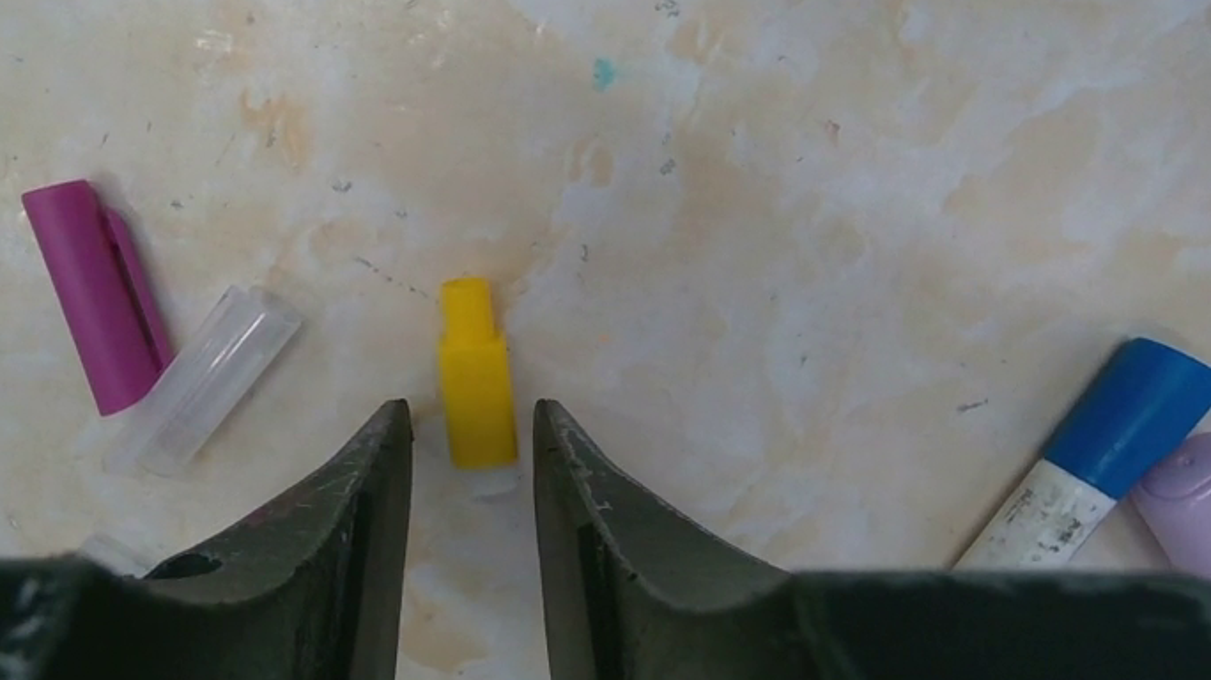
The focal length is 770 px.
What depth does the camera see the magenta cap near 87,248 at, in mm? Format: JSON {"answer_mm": 134}
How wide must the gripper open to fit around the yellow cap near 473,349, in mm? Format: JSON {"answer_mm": 13}
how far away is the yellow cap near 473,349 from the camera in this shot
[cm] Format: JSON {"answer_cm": 14}
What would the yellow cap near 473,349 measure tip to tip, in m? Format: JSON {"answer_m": 0.04}
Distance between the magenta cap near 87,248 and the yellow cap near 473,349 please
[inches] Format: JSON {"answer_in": 3}
